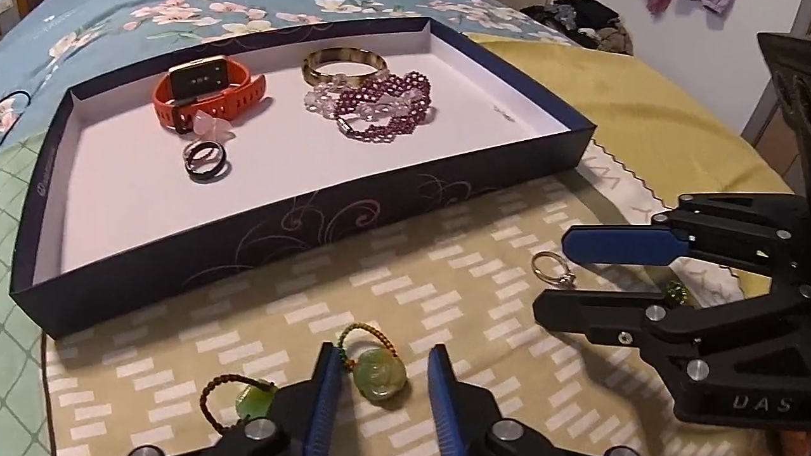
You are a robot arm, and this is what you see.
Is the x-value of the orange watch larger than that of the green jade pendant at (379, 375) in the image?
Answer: No.
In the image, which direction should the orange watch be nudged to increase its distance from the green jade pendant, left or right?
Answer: Left.
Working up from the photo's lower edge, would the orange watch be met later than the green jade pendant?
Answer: Yes.
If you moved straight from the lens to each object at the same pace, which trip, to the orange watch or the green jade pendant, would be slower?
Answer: The orange watch.
